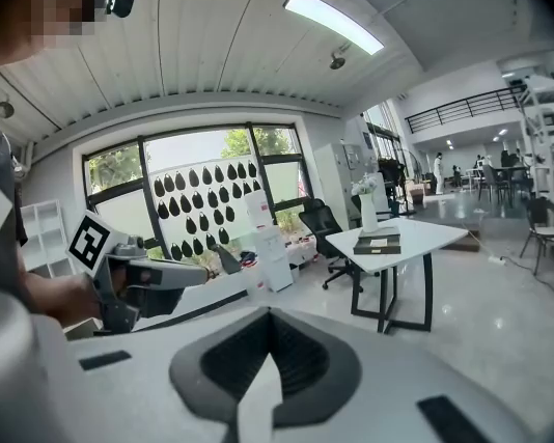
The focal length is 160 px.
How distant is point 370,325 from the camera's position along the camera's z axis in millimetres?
1029

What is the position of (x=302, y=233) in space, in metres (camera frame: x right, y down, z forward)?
(0.465, 0.226, 2.841)

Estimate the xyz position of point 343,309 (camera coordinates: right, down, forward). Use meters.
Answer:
(0.655, 0.846, 1.321)

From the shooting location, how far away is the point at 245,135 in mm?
2481

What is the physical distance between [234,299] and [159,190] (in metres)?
1.856

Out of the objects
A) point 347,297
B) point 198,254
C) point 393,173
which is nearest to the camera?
point 347,297

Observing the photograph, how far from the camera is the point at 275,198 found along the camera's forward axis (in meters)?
2.712

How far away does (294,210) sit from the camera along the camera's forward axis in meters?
2.852

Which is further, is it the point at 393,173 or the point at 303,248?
the point at 393,173

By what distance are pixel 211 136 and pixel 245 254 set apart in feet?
6.443

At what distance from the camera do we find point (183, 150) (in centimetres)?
203.4

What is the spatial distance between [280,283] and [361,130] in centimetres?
422.9

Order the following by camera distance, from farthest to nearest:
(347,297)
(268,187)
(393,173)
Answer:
(393,173), (268,187), (347,297)

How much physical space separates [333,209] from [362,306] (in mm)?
1724

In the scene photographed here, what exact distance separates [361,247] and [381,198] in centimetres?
285.5

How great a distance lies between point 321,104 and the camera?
9.152ft

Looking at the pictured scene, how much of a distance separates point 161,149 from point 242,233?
1774 mm

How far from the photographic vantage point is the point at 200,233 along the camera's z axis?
2125 millimetres

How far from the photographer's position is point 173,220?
195.9cm

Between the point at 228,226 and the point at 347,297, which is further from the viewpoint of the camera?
the point at 228,226

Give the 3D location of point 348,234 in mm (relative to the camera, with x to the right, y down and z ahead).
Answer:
(551, 100, 1155)

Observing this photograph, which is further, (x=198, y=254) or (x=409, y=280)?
(x=198, y=254)

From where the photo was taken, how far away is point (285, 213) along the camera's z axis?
2.771m
